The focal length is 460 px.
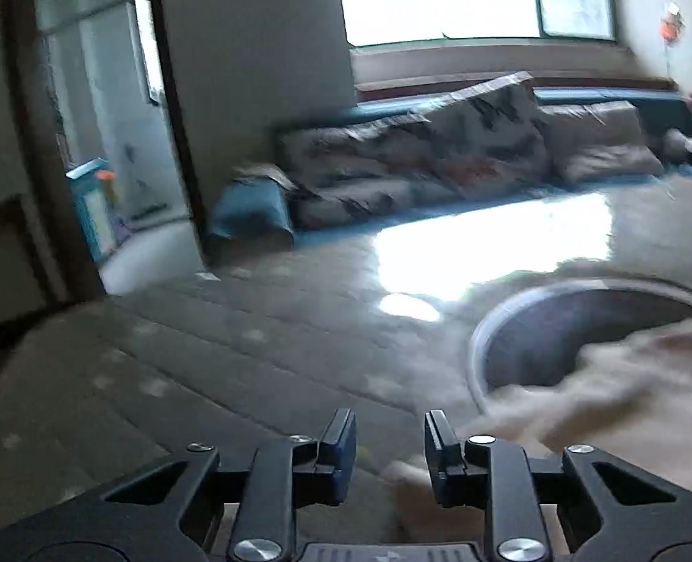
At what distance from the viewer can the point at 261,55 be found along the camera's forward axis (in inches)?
68.39

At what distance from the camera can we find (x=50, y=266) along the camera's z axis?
6.242ft

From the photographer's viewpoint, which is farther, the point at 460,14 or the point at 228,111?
the point at 460,14

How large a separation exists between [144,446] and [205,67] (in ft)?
5.964

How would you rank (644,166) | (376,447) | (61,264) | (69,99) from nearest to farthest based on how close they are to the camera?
(376,447), (644,166), (61,264), (69,99)

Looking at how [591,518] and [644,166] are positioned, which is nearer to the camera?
[591,518]

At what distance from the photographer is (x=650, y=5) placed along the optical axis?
77.93 inches

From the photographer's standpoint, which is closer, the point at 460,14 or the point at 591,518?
the point at 591,518

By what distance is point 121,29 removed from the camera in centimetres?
319.7

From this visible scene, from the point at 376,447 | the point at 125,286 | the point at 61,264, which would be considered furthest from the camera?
the point at 125,286

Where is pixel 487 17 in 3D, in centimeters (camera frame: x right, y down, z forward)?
(83.0, -166.0, 237.5)

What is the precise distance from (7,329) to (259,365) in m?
2.321

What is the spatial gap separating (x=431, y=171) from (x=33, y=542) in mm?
1761

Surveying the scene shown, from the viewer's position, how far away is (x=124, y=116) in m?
3.534

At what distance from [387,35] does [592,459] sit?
275.6 centimetres

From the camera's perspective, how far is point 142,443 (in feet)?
0.935

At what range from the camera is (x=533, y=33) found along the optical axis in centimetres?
241.9

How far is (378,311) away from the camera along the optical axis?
0.397 metres

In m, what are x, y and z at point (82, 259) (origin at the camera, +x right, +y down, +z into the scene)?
(-1.364, -0.129, 2.056)

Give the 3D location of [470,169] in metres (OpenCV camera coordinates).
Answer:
(0.481, -0.440, 1.692)

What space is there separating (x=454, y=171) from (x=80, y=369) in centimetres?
155.5

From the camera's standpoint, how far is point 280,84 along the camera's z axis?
5.881ft

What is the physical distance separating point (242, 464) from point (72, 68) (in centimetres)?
421.4
